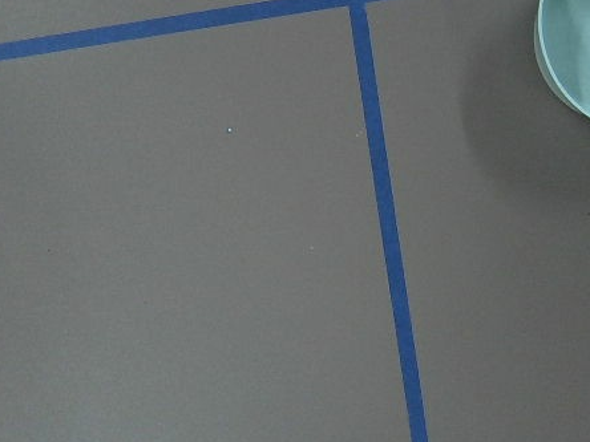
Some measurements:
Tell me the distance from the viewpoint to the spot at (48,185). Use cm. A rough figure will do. It's roughly 39 centimetres from the lens.
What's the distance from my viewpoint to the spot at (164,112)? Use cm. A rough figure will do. I'd say 38 centimetres.
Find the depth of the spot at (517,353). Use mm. It's 381 millimetres away.
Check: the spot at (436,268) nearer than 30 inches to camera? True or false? True.
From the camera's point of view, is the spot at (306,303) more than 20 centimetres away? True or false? True.
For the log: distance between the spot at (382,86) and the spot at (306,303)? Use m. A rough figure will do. It comes to 0.14 metres.
